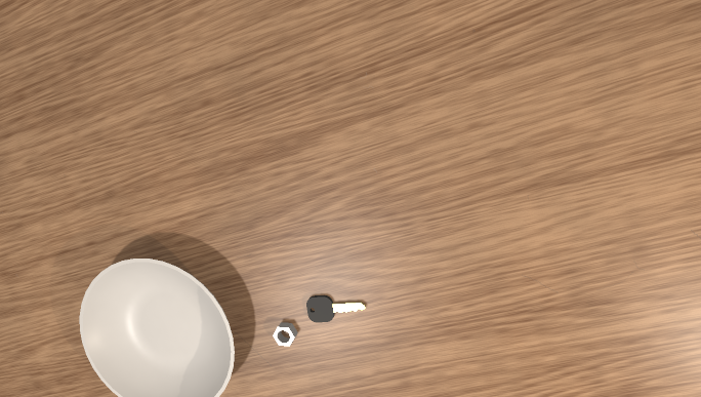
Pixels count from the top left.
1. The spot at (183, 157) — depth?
0.367 m
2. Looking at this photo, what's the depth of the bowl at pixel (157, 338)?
0.400 m
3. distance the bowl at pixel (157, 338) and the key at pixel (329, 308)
0.158 m
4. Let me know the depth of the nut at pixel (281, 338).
0.374 m
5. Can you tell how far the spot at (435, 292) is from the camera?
0.343 m
